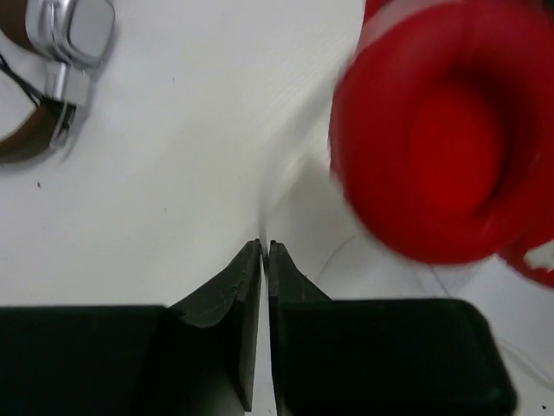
Query: Can you tell how far the surface at (376, 74) is from the camera? No need to be exact. Don't use digits.
Result: ninety-four millimetres
Query: By what amount is the surface at (15, 65) deeper than the surface at (468, 115)? No need to be exact. Don't use digits.
Result: one hundred eighty-six millimetres
Query: Quick one: depth of the surface at (163, 162)? No need to be exact. Don't use digits.
Result: two hundred eighty-four millimetres
Query: how far away is the surface at (254, 216) from the camera in this shot
No need to be exact. Don't use digits.
Result: two hundred eighty-one millimetres
Query: Would you say the surface at (390, 289) sits under 400 millimetres away from the camera?
Result: yep
Query: What depth does the camera see the surface at (267, 72) at? No need to be exact. Don't use digits.
Result: two hundred eighty-seven millimetres
